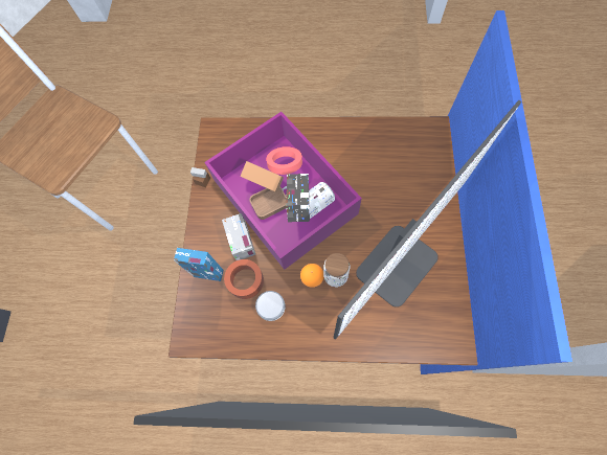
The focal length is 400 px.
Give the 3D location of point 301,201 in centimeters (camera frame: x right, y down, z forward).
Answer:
(-0.5, -7.4, 115.1)

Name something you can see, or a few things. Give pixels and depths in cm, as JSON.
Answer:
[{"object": "box", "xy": [199, 264], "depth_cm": 107.7}, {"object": "monitor", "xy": [419, 253], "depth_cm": 124.2}, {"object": "block", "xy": [262, 177], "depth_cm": 128.4}, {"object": "tray", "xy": [268, 202], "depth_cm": 133.0}]

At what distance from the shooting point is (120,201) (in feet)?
7.130

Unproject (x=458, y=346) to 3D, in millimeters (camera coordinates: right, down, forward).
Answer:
(442, 340, 1149)

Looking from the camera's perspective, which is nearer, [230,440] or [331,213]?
[331,213]

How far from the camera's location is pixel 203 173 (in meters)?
1.321

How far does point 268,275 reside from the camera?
1250 mm

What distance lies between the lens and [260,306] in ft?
3.873

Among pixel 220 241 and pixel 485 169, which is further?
pixel 220 241

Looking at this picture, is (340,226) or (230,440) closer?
(340,226)

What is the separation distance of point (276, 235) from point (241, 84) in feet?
4.777

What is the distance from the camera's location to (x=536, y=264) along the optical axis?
82.5cm

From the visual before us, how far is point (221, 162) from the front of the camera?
130.7cm

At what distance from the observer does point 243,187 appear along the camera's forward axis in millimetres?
1360

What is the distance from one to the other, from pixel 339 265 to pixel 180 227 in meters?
1.233

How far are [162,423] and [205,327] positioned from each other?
288 millimetres

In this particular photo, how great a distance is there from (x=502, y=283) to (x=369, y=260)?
0.385m

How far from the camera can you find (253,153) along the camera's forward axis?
138.8 centimetres
